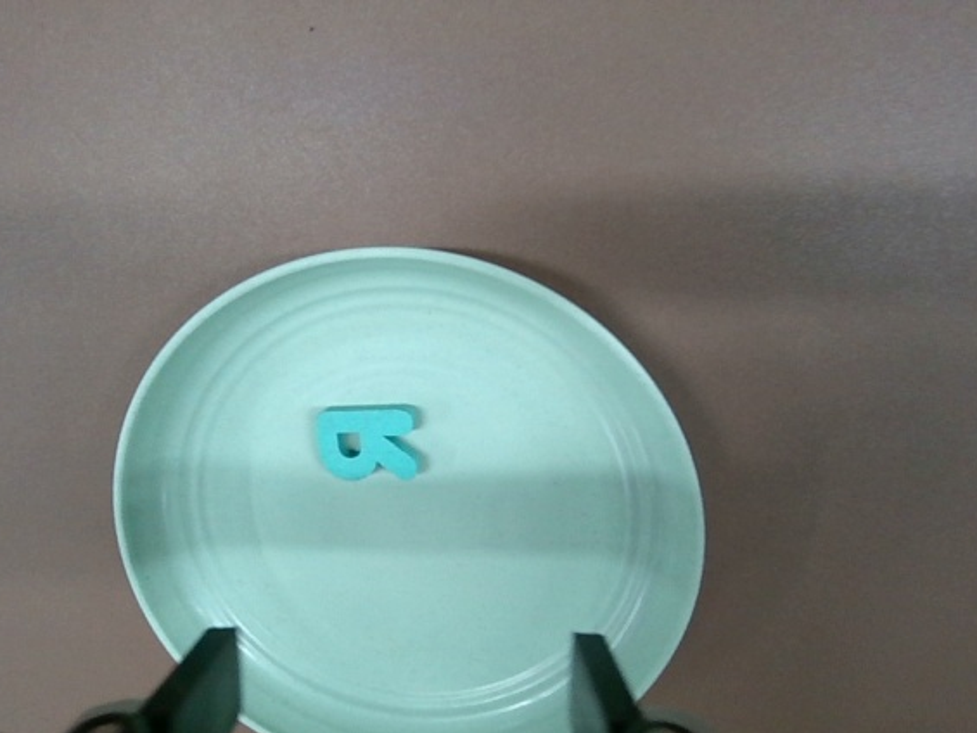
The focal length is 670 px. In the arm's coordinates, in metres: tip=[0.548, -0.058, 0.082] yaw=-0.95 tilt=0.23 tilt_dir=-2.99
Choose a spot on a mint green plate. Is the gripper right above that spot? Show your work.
Mint green plate: pixel (405, 612)
Going straight down, the gripper lands at: (444, 525)
Offset right in the image ≈ -0.017 m
Offset up in the image ≈ -0.039 m
Image right, in the arm's axes = (cos(yaw), sin(yaw)) = (cos(-0.95), sin(-0.95)) = (0.582, -0.813)
Image up, in the arm's axes = (-sin(yaw), cos(yaw)) = (0.813, 0.582)
Move = offset right × image right + offset up × image up = -0.017 × (0.582, -0.813) + (-0.039) × (0.813, 0.582) = (-0.042, -0.009) m
New position = tip + move = (0.548, -0.058) + (-0.042, -0.009) = (0.506, -0.067) m
Length of the move = √((-0.042)² + (-0.009)²) = 0.043 m
Lined up (within 0.02 m)? 0.043 ≥ 0.02, so no
